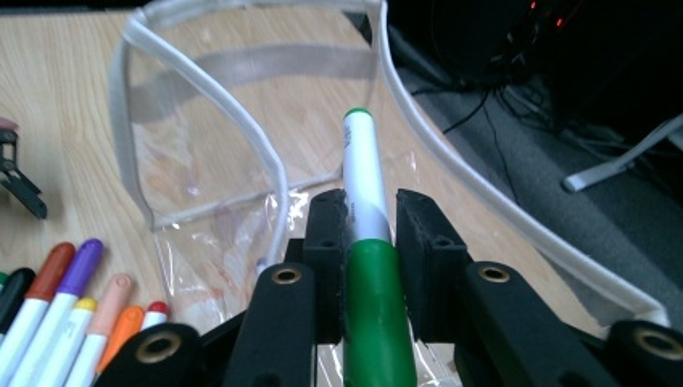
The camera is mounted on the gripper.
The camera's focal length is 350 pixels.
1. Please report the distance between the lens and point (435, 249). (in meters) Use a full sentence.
The estimated depth of point (435, 249) from the camera is 0.071 m.
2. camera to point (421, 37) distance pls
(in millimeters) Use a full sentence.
Seen from the camera, point (421, 37) lies at a depth of 1666 mm.
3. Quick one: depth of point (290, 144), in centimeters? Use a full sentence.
Point (290, 144) has a depth from the camera of 40.9 cm.
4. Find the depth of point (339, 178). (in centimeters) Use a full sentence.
Point (339, 178) lies at roughly 39.7 cm from the camera.
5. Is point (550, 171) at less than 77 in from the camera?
yes
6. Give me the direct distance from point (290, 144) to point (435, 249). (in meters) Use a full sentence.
Point (435, 249) lies at a distance from point (290, 144) of about 0.354 m.
